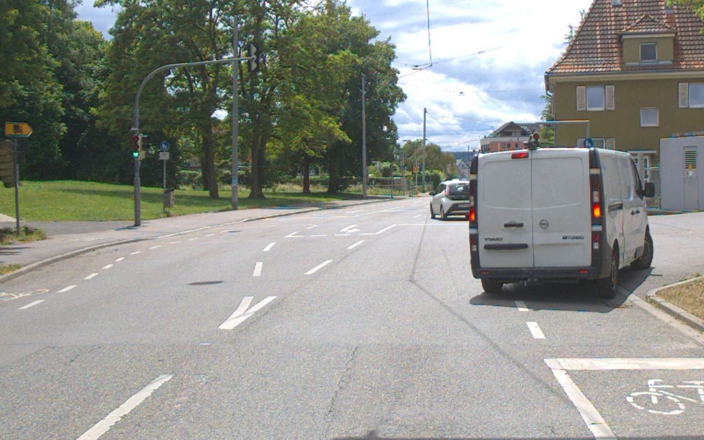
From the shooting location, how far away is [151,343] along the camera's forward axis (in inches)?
370

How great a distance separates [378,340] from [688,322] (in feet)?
11.3

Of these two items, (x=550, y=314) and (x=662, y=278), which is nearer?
(x=550, y=314)

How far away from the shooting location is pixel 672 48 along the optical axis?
49822 millimetres

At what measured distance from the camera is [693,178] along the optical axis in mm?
33880

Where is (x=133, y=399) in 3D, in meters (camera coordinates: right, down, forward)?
(-1.55, 1.21, 6.85)

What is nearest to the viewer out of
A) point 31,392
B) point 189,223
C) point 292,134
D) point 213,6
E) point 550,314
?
point 31,392

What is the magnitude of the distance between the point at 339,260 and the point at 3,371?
35.4 feet

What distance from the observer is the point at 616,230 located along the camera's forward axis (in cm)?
1237

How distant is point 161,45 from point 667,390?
54.2m

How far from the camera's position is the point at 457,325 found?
1011 centimetres

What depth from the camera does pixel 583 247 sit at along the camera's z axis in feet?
39.0

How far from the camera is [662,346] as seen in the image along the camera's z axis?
29.0 feet

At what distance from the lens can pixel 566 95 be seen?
167 ft

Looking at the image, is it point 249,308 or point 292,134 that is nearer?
point 249,308

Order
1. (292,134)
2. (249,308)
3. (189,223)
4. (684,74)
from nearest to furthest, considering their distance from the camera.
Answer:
(249,308) → (189,223) → (684,74) → (292,134)

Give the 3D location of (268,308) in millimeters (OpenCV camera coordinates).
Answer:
(-1011, 1027, 11620)

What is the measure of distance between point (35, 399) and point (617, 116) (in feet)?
155

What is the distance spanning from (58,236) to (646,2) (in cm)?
3692

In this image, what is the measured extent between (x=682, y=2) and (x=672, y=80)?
41.2 metres

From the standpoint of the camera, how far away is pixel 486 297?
41.3ft

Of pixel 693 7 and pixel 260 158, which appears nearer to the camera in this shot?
pixel 693 7

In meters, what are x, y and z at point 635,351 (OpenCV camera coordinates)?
(2.61, 1.16, 8.61)
